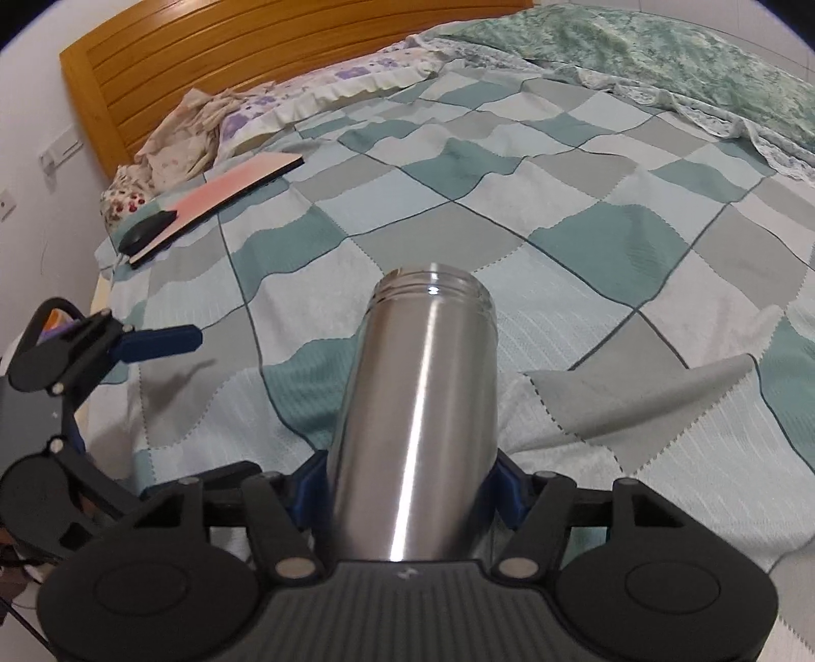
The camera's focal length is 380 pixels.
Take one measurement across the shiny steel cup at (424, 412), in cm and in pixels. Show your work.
True size ≈ 5.2 cm
Opposite edges: (340, 409), (497, 415)
Size in pixels = sqrt((497 - 340)^2 + (415 - 409)^2) = 157 px
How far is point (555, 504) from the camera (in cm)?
7.6
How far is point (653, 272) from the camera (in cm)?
21.9
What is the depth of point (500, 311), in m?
0.229
